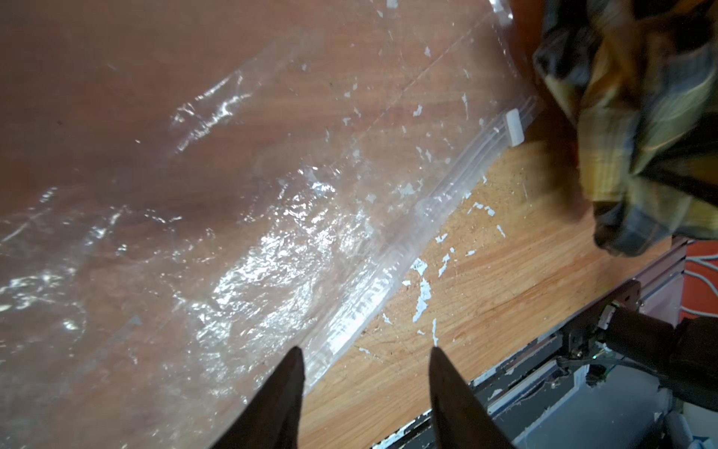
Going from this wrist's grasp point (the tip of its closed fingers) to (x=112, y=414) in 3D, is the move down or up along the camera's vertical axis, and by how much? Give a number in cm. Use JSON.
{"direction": "down", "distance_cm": 5.8}

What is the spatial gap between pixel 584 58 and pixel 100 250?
35.9cm

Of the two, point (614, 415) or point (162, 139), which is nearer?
point (162, 139)

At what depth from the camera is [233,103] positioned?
0.505 feet

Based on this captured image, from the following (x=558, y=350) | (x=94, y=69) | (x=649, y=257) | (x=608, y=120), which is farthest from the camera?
(x=649, y=257)

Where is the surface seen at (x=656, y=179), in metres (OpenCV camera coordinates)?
(0.260, -0.032, 0.222)

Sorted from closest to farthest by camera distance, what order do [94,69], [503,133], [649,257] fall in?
[94,69] < [503,133] < [649,257]

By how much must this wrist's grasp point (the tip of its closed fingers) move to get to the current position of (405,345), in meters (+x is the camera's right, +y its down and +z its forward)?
(0.040, 0.060, 0.138)

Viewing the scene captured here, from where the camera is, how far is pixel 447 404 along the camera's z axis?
0.247ft

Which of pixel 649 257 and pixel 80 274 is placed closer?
pixel 80 274

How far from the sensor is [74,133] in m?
0.127

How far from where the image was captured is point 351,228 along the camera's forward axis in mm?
197

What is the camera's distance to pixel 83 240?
13.3cm

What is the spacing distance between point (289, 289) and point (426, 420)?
0.666 ft

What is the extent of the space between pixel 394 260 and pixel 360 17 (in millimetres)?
175

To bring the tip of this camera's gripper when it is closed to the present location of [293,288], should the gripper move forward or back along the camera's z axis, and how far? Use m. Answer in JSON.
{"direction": "forward", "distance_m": 0.088}

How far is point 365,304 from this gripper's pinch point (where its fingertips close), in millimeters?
116

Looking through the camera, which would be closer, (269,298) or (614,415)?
(269,298)

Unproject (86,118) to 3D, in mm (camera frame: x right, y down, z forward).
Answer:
(-141, -48, 128)

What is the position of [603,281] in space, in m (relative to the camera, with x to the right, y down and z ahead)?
(0.359, 0.087, 0.373)

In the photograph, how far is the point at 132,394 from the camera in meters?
0.151

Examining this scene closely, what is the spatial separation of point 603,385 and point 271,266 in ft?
1.870

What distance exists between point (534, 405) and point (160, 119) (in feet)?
1.609

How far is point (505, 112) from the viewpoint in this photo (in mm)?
249

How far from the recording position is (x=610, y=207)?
0.757ft

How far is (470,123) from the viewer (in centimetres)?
23.2

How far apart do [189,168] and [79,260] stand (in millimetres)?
70
